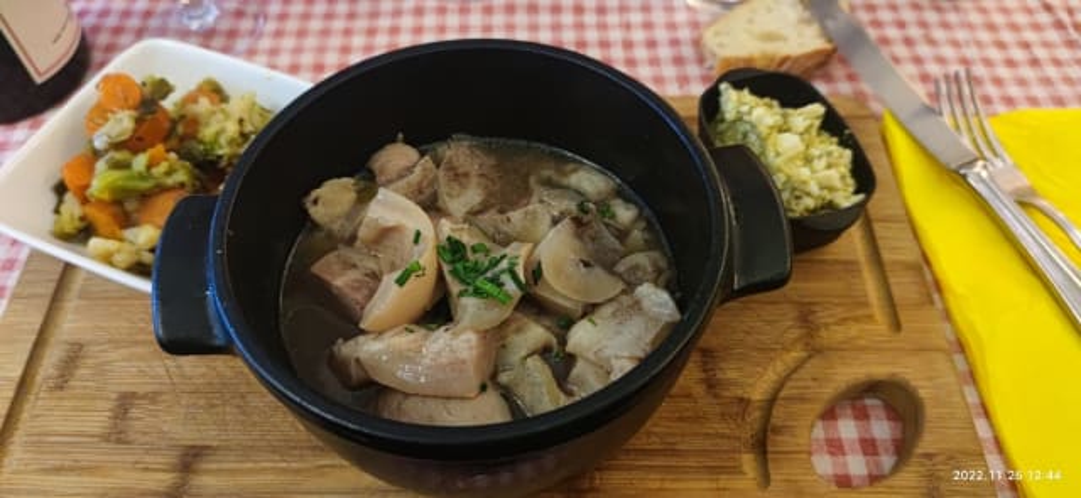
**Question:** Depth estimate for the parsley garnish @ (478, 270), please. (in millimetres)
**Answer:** 388 mm

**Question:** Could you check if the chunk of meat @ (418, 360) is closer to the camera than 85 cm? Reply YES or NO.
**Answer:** YES

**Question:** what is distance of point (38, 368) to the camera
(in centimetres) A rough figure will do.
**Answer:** 44 cm

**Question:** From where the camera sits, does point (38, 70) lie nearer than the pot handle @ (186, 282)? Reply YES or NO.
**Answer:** NO

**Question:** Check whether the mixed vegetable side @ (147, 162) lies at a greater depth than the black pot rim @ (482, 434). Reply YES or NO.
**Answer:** YES

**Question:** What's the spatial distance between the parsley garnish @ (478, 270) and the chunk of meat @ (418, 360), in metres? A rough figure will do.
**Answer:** 0.04 m

